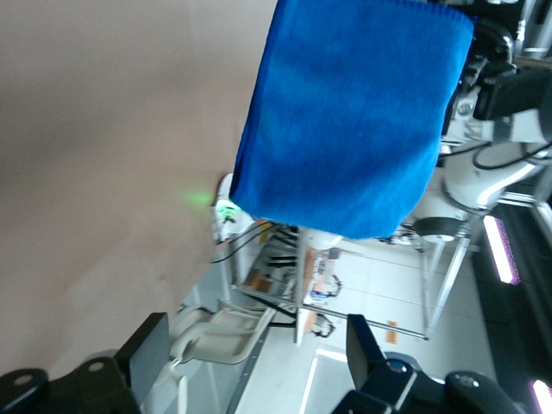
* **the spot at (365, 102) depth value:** 20.2 centimeters.
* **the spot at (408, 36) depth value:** 19.2 centimeters.
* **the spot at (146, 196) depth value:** 72.4 centimeters.
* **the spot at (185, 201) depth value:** 88.4 centimeters.
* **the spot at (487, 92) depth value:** 30.3 centimeters.
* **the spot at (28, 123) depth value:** 45.5 centimeters.
